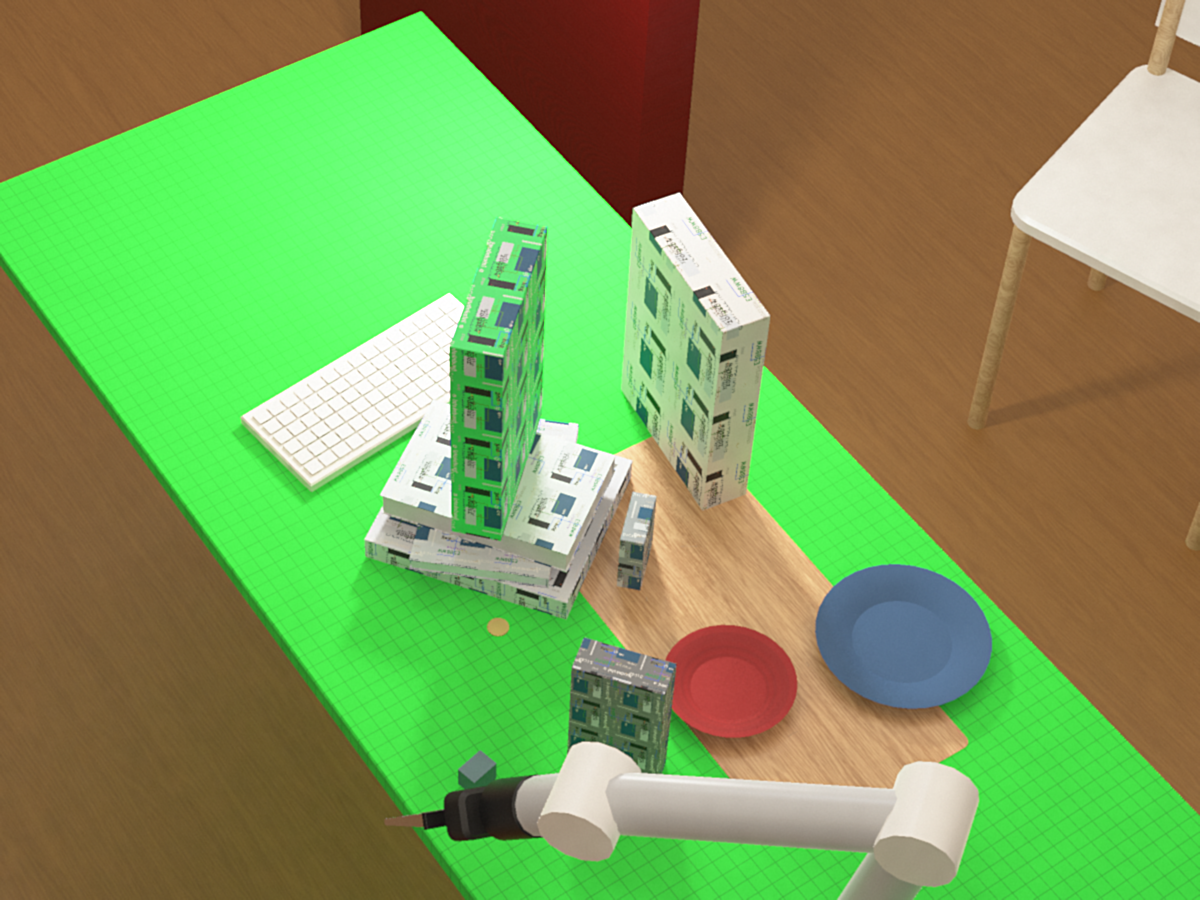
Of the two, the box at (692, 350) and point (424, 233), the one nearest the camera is the box at (692, 350).
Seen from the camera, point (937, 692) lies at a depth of 2.49 m.
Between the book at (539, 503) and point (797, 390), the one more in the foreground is the book at (539, 503).
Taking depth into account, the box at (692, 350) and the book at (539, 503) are 0.23 m apart.
